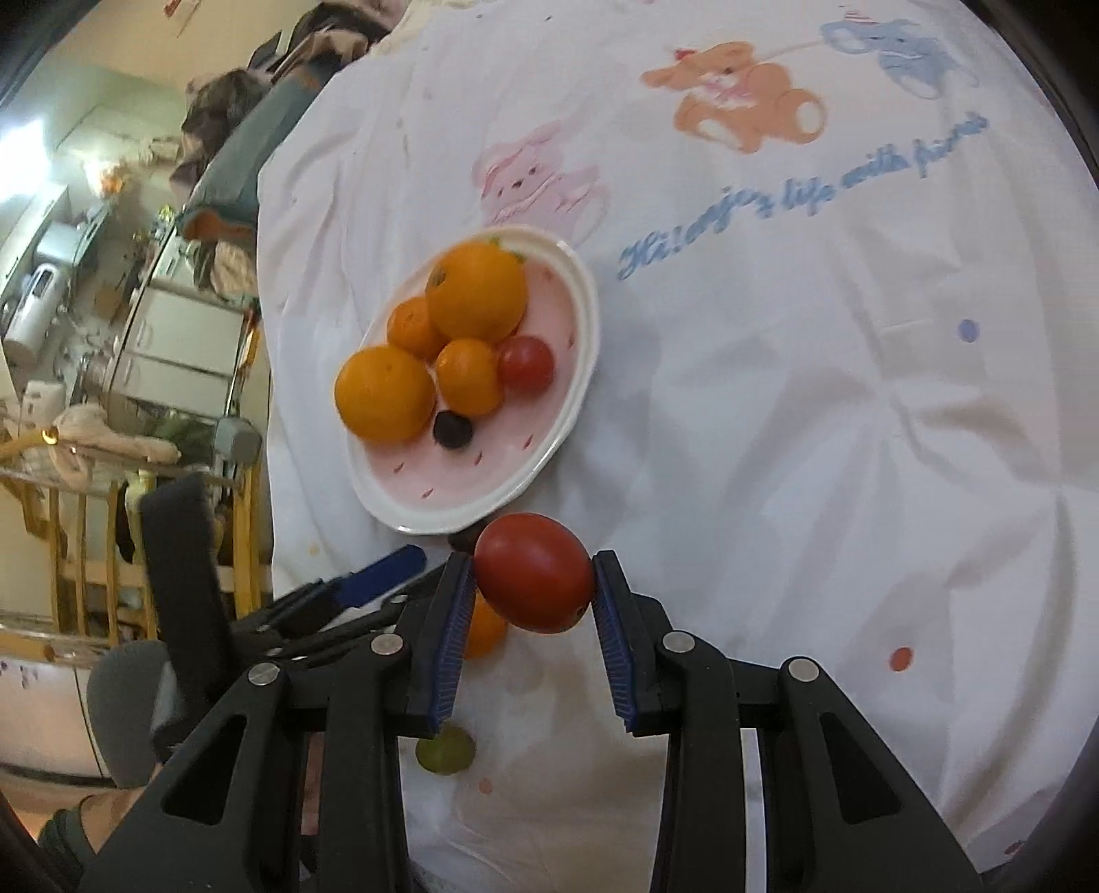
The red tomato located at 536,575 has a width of 1.4 inches.
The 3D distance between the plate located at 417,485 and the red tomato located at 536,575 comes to 6.3 inches.
